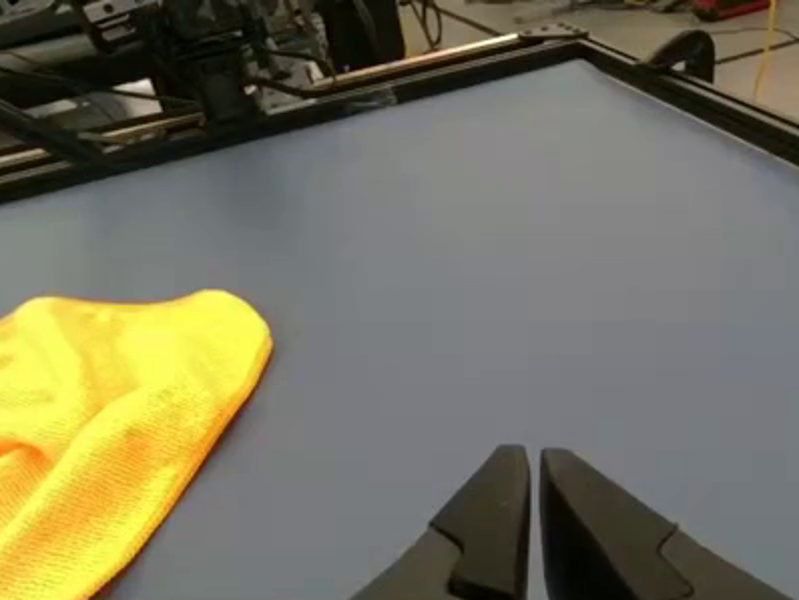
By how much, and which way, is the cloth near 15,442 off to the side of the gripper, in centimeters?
23.1 left
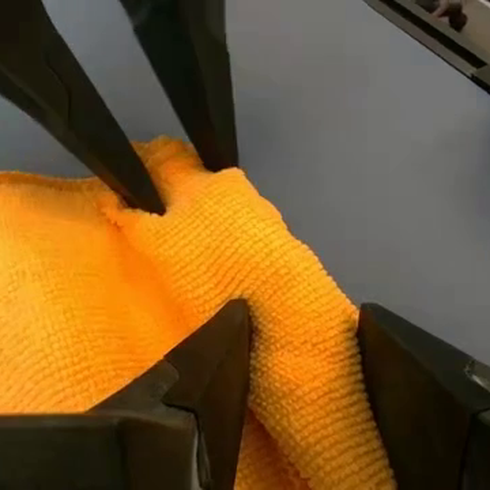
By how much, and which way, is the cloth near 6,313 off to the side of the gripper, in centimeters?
8.1 left
